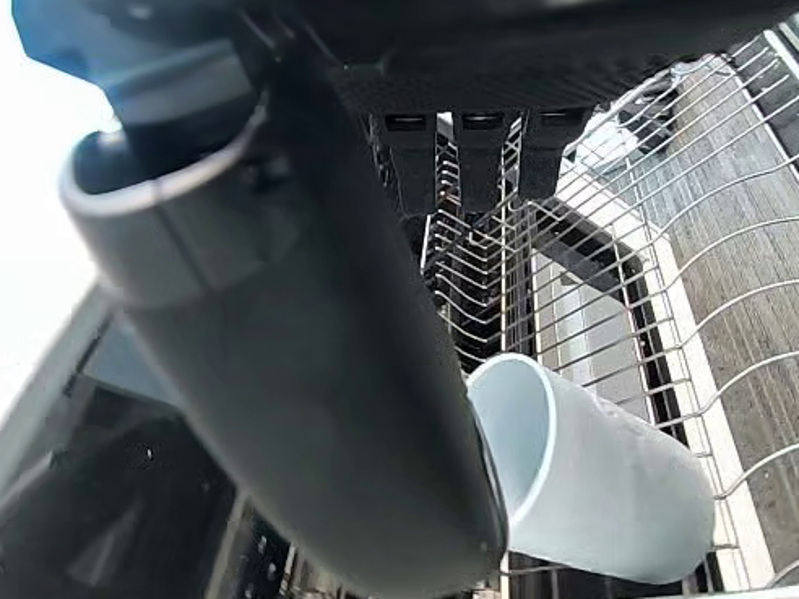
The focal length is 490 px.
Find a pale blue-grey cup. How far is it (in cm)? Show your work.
Pixel: (598, 469)
Endpoints: (539, 557), (619, 408)
Size in the image = √((619 − 539)² + (557 − 408)²) = 169 px
Real size ≈ 7.3 cm
Distance from the camera = focal length × real size / size in the image = 490 × 7.3 / 169 = 21.2 cm
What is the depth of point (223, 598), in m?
0.255
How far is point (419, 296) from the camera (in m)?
0.068
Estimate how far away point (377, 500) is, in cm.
6.7
